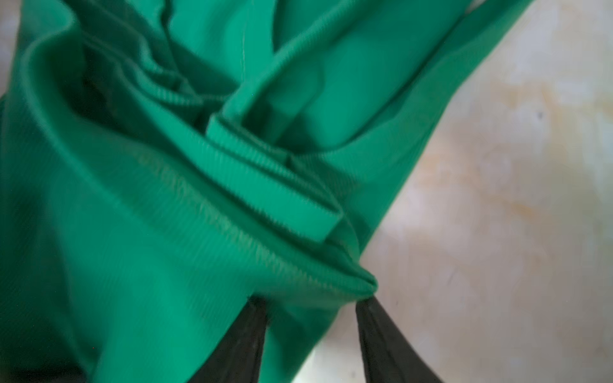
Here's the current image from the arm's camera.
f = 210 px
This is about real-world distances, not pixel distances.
- what is distance between the point at (187, 39) and the point at (529, 122)
No need to be exact.
- about 181 mm
- If I drew a straight line from the point at (424, 329) to the point at (451, 292), how long would it be? No need to be exact.
- about 23 mm
- Depth of the point at (451, 292) from the viewer? No need to be exact.
- about 112 mm
